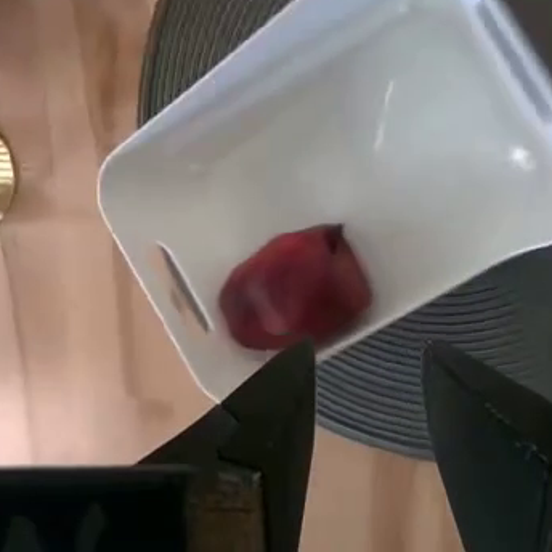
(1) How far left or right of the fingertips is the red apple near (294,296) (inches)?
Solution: Left: 1 in
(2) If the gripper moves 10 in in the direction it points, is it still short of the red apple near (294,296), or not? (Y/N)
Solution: N
